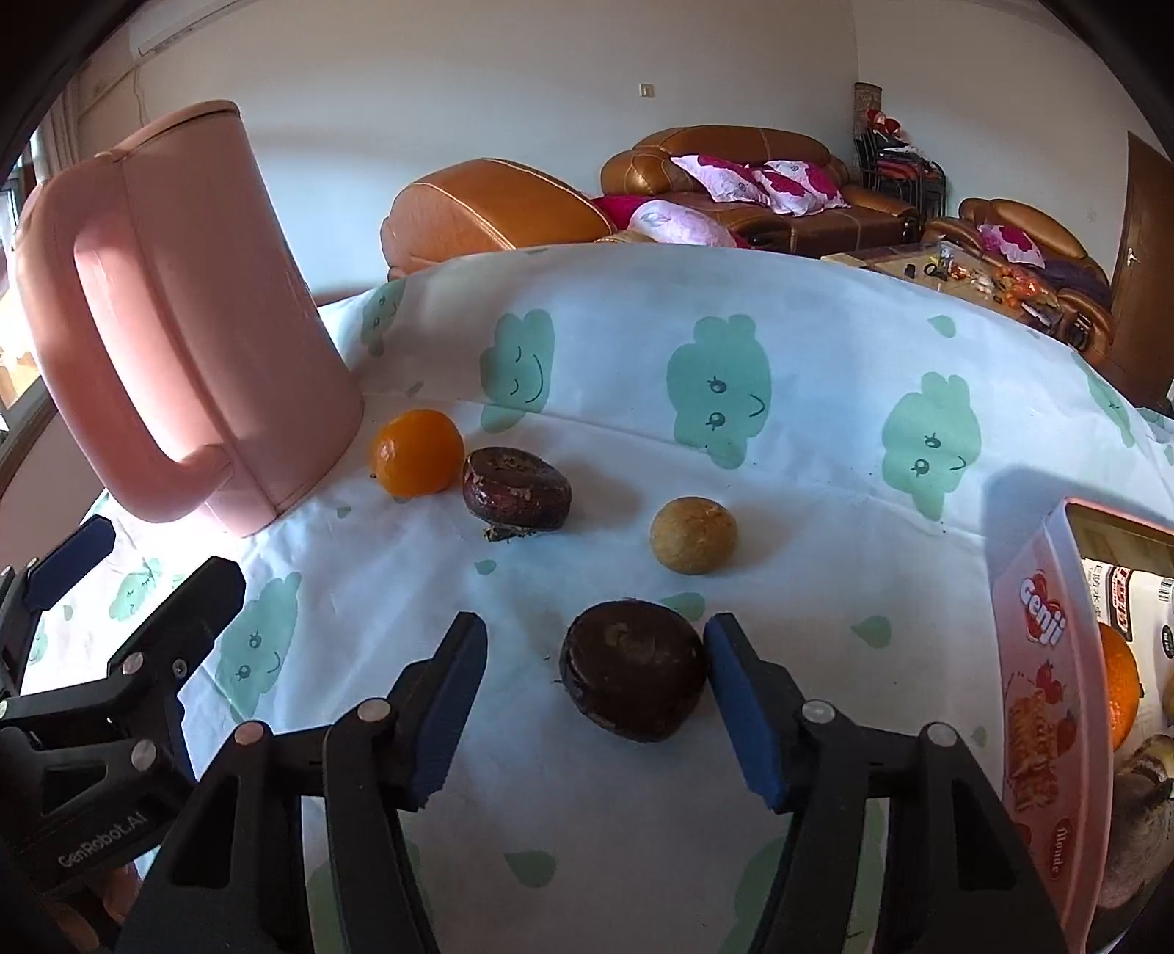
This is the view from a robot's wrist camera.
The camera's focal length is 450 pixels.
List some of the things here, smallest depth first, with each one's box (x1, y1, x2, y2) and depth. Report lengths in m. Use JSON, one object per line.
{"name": "dark brown chestnut", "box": [559, 600, 707, 742], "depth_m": 0.104}
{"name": "small round tan longan", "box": [649, 497, 737, 575], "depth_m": 0.134}
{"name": "dark brown chestnut", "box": [462, 447, 572, 541], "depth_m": 0.146}
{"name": "orange tangerine", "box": [370, 409, 464, 498], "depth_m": 0.171}
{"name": "brown leather armchair", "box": [380, 159, 643, 277], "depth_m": 0.866}
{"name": "pink floral pillow", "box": [628, 200, 737, 248], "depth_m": 1.013}
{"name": "coffee table", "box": [823, 240, 1060, 336], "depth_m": 1.198}
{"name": "pink floral pillow", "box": [671, 155, 770, 206], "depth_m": 1.672}
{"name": "pink floral pillow", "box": [754, 169, 823, 216], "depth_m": 1.799}
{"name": "brown leather sofa", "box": [601, 125, 920, 257], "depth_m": 1.941}
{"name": "pink floral pillow", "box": [765, 160, 849, 208], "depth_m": 1.962}

